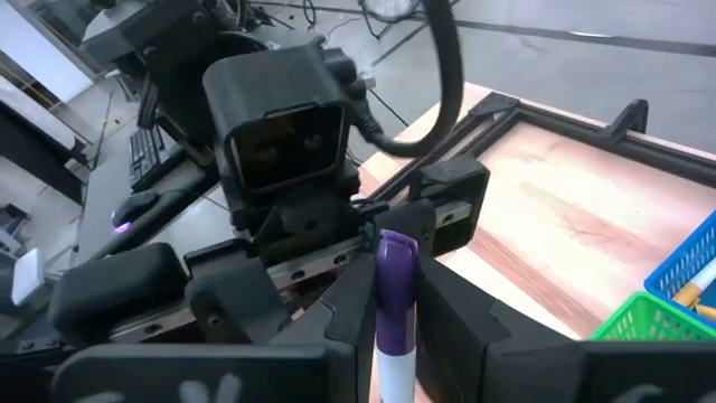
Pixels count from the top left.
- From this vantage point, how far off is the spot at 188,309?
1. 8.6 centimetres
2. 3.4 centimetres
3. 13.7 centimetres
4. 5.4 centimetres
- 3. 13.7 centimetres
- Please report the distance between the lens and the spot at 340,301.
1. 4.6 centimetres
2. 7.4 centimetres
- 2. 7.4 centimetres
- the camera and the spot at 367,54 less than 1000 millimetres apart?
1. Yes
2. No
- 2. No
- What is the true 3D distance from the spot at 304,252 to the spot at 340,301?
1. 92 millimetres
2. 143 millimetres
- 1. 92 millimetres
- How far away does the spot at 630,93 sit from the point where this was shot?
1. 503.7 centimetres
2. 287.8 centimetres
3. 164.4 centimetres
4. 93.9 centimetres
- 3. 164.4 centimetres
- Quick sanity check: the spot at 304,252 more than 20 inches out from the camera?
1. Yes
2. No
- 2. No
